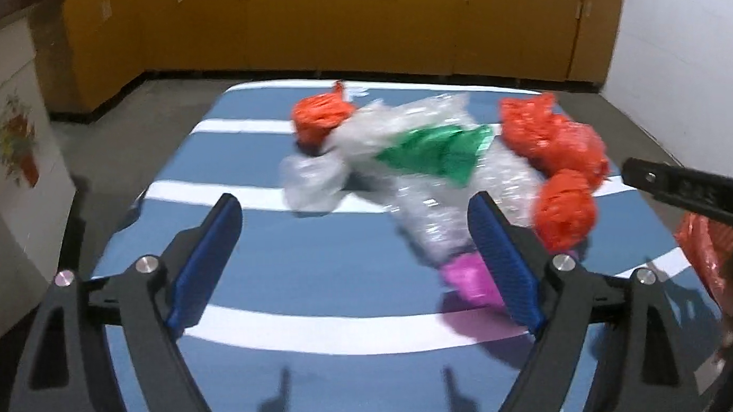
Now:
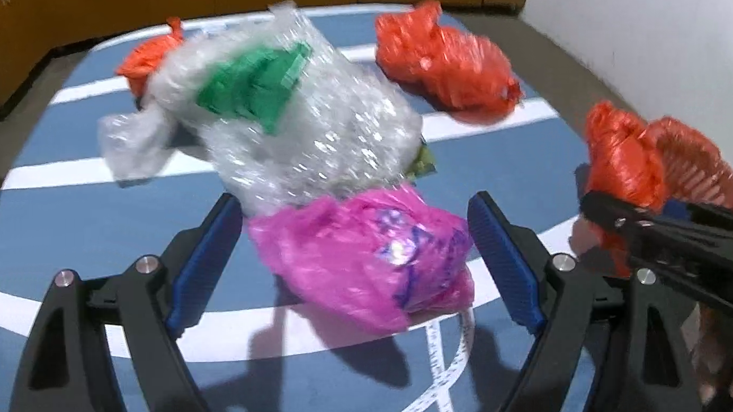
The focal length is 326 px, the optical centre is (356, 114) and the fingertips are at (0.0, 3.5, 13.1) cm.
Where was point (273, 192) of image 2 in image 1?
[454, 235]
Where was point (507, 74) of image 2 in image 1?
[600, 155]
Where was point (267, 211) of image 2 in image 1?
[449, 249]
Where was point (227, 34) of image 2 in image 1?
[410, 106]
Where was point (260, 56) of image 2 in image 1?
[451, 129]
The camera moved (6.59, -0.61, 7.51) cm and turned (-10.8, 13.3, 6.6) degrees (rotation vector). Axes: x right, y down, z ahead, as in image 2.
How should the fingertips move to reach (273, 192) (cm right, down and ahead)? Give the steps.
Same point in image 1: (454, 235)
Lens distortion: too large to triangulate
Depth by eye ≈ 15.4 cm
Right of the camera ≈ -4.1 cm
Down from the camera ≈ 3.9 cm
Offset = (right, down, depth) - fingertips = (-4.1, 3.9, 15.4) - (0.0, 3.5, 13.1) = (-4.1, 0.4, 2.3) cm
Is that point where the fingertips would close? no
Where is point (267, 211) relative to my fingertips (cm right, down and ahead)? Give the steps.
Same point in image 1: (449, 249)
Lens distortion: too large to triangulate
Depth by eye ≈ 15.3 cm
Right of the camera ≈ -4.5 cm
Down from the camera ≈ 4.9 cm
Offset = (right, down, depth) - fingertips = (-4.5, 4.9, 15.3) - (0.0, 3.5, 13.1) = (-4.5, 1.4, 2.2) cm
Is that point where the fingertips would close? no
